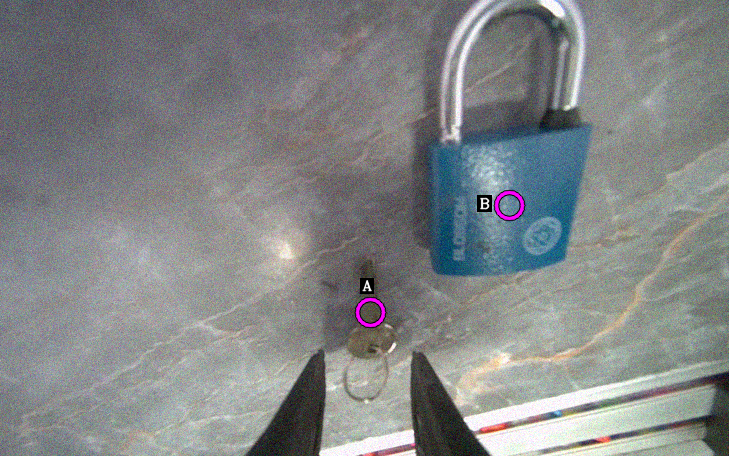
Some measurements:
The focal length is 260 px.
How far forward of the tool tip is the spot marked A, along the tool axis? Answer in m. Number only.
0.007

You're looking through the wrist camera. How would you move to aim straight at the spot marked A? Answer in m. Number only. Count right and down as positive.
0.002, -0.018

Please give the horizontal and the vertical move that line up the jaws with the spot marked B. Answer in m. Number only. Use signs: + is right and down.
0.036, -0.062

